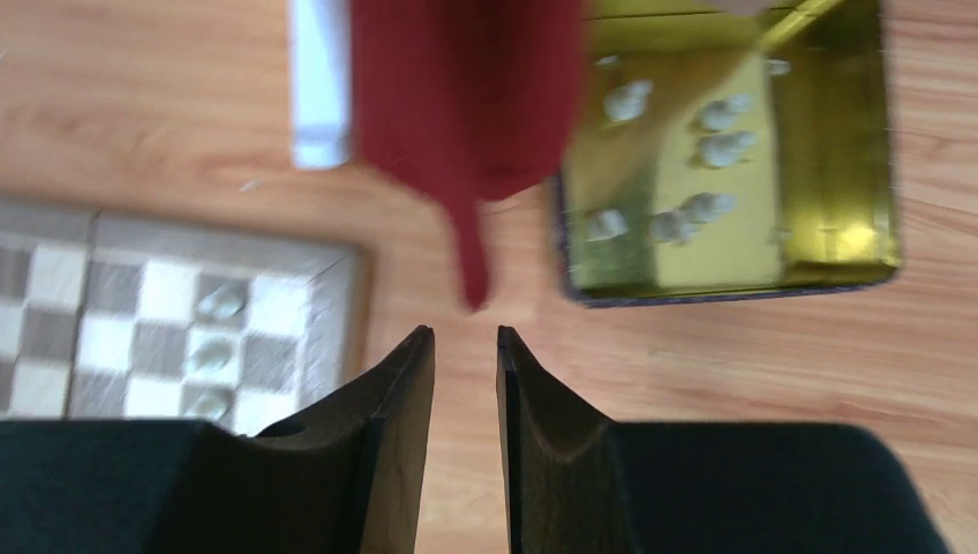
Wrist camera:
(1) tcp to the gold tray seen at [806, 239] along the approach axis, how far
(in cm) Just the number.
Solution: 12.9
(2) How far apart sideways are the gripper tips and the gold tray, and in what direction in cm?
Solution: 20.2 right
(3) How far does the arm still need to advance before the fingertips are even with the pawn seen at [724, 147] in cm? Just the number.
Solution: 16.0
